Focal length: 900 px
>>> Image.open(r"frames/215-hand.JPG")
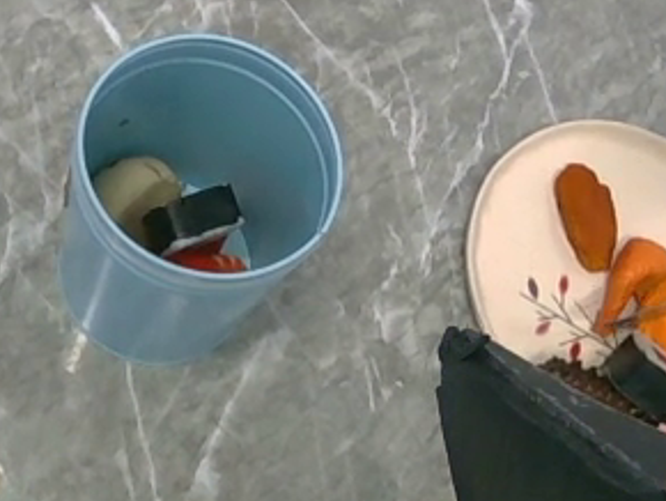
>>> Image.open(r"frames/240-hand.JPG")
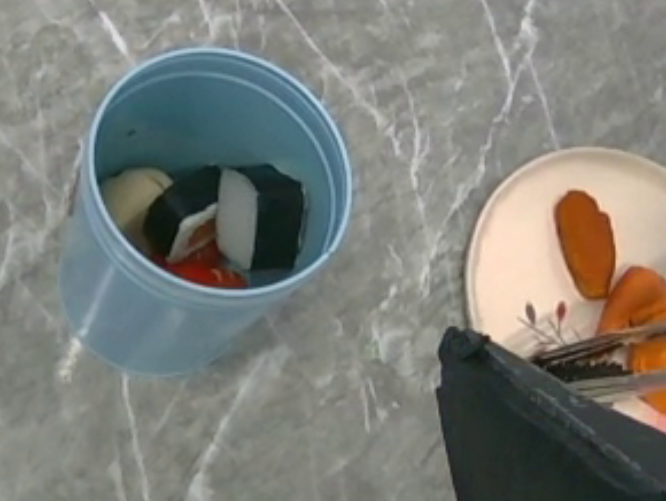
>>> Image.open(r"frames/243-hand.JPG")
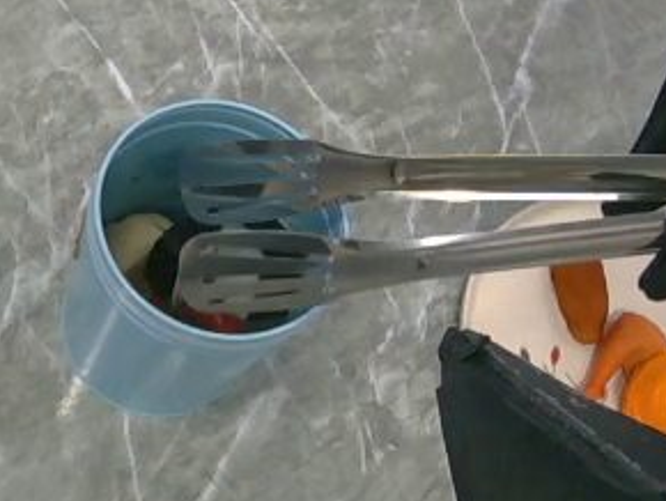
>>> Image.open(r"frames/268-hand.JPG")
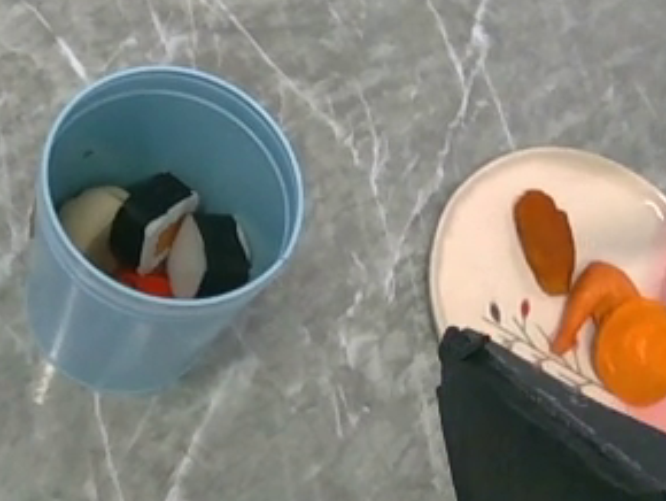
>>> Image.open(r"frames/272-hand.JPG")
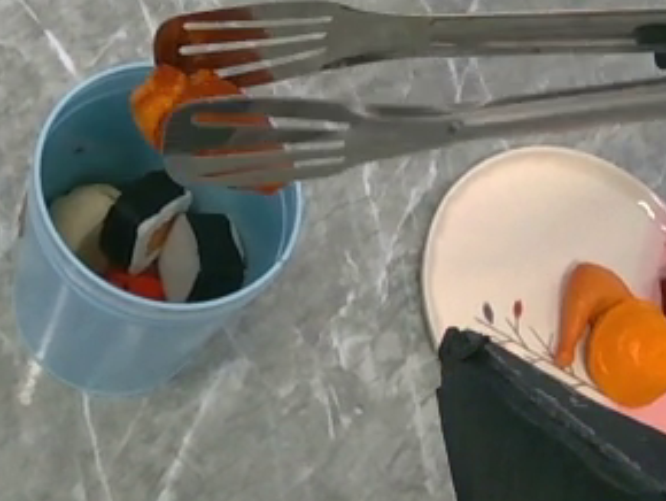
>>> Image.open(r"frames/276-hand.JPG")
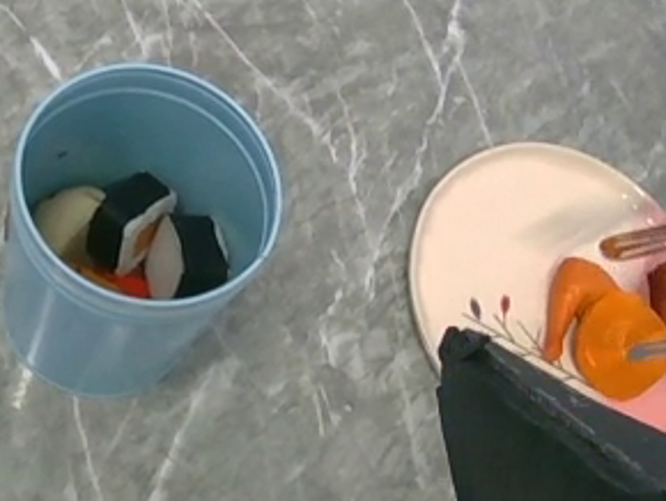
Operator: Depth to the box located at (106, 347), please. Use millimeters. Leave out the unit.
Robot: 383
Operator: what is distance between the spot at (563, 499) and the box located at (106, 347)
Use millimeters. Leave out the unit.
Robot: 308
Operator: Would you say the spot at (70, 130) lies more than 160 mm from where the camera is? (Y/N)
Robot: Y
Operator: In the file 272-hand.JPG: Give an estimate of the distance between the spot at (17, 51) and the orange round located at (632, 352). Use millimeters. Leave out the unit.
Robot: 395
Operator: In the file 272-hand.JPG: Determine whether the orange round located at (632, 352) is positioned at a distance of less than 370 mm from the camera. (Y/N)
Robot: N
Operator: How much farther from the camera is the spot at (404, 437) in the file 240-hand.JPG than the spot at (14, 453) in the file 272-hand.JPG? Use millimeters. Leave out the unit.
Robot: 76
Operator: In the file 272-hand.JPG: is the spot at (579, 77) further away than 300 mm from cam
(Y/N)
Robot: Y
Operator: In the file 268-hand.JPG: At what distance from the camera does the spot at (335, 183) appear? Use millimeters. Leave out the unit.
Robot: 559
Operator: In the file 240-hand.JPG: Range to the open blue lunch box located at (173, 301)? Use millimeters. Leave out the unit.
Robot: 343
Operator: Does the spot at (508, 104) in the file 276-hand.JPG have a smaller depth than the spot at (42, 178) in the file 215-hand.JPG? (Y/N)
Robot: N
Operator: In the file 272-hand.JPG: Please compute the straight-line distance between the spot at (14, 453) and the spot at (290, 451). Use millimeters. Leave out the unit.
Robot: 144
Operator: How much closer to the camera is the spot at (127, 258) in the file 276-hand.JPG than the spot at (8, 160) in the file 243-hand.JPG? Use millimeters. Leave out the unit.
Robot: 65
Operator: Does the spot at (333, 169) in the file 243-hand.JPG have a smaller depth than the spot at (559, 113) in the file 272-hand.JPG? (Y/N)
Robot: N
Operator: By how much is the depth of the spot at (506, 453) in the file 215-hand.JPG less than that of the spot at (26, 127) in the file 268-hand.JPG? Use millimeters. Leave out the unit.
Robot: 381
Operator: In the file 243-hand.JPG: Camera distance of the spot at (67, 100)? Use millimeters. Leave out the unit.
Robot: 520
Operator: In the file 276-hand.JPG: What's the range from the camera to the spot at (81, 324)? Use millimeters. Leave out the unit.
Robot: 361
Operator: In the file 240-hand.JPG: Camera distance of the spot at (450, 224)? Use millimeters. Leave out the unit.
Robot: 560
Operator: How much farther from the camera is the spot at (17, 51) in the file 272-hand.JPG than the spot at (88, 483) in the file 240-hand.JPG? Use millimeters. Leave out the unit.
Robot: 67
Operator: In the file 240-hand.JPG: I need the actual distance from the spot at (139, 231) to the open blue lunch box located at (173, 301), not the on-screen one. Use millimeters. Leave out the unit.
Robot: 98
